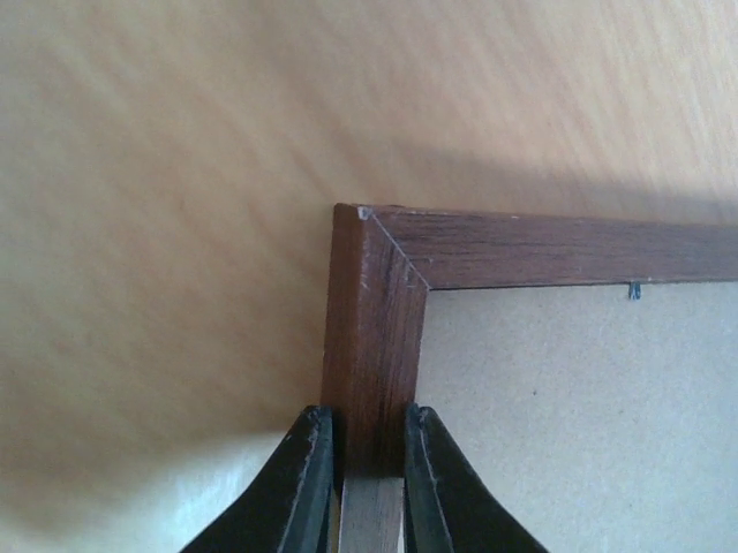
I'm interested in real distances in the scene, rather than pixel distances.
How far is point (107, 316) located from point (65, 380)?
around 0.013 m
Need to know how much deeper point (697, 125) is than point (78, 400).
around 0.056 m
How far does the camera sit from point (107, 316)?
around 0.079 m
